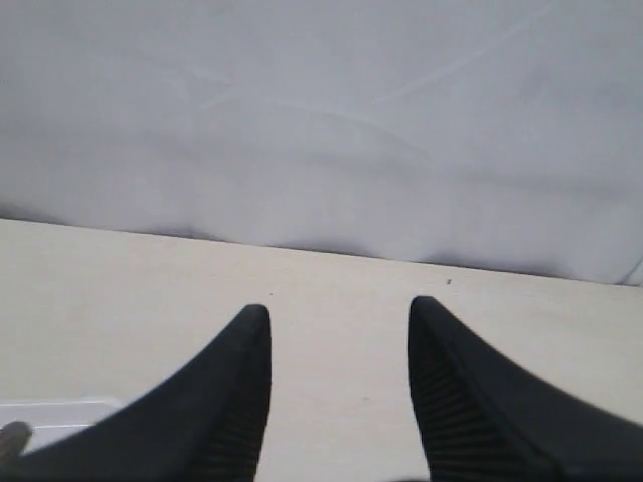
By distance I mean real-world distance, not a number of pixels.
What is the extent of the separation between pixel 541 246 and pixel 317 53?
0.318m

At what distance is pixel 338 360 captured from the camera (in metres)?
0.446

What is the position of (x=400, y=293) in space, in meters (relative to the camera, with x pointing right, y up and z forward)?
(0.082, -0.075, 0.514)

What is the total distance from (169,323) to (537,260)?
392 mm

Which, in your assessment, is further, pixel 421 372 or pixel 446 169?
pixel 446 169

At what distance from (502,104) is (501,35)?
6.2cm

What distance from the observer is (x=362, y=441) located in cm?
39.4

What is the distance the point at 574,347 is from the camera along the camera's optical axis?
0.484 m

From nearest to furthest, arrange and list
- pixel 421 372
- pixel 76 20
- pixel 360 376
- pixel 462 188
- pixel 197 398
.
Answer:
pixel 197 398
pixel 421 372
pixel 76 20
pixel 360 376
pixel 462 188

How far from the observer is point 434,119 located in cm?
43.8

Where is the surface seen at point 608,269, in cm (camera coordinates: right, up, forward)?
(31.8, -5.3, 55.3)

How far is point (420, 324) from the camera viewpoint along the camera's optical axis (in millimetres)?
104

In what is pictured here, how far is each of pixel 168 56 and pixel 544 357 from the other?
430 mm

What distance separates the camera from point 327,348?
0.454m

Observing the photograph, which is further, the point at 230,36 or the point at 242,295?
the point at 242,295

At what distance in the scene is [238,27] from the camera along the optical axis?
389mm

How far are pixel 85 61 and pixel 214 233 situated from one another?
20.8cm

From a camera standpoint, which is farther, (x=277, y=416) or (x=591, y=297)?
(x=591, y=297)

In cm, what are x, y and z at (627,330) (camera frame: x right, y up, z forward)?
(31.1, -11.1, 50.7)

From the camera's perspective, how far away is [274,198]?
506mm

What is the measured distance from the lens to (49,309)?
1.480ft

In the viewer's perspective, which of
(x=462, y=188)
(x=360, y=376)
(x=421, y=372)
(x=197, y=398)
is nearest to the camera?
(x=197, y=398)

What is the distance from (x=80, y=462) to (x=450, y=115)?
42.0 cm
